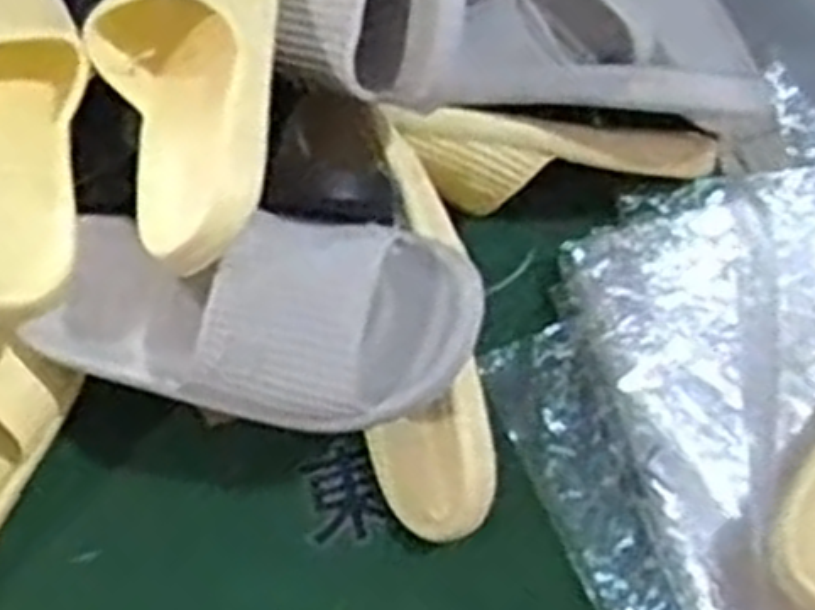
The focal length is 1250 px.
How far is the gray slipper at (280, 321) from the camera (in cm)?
68.3
